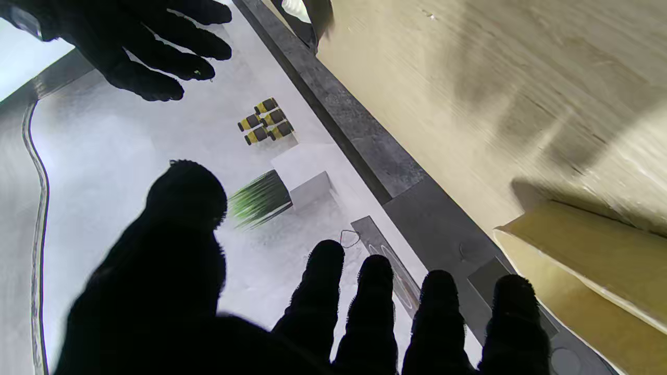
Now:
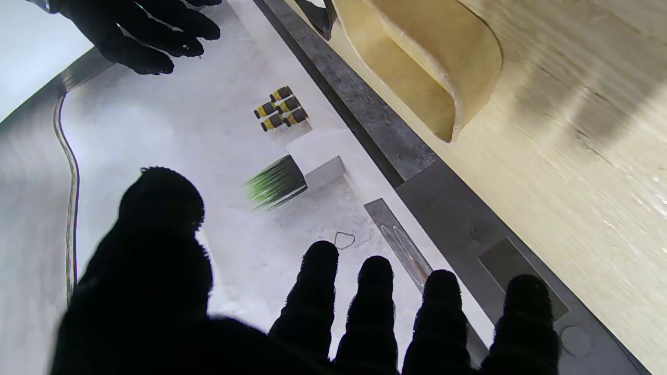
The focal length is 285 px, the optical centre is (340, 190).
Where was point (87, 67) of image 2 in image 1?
[60, 74]
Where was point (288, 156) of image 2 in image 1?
[273, 171]
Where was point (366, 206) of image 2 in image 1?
[353, 224]
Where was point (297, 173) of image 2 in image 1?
[282, 189]
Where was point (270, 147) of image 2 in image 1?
[254, 161]
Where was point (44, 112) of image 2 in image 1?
[13, 120]
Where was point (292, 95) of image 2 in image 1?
[277, 107]
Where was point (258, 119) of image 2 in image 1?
[242, 131]
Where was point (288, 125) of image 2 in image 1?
[273, 138]
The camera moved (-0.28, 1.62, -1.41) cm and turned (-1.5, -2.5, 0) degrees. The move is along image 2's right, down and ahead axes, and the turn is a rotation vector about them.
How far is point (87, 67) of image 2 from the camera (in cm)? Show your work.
Same point in image 1: (60, 74)
Lens distortion: small
Corrected for the turn = (60, 74) rotated by (1.5, 2.5, 0) degrees = (81, 70)
Parallax in x = 81 - 87 = -6 px, too small to triangulate
Depth by eye ≈ 89.4 cm
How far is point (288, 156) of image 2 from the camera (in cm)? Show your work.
Same point in image 1: (273, 171)
Lens distortion: small
Corrected for the turn = (273, 171) rotated by (1.5, 2.5, 0) degrees = (286, 164)
Parallax in y = 164 - 156 = 8 px, too small to triangulate
Depth by eye ≈ 57.9 cm
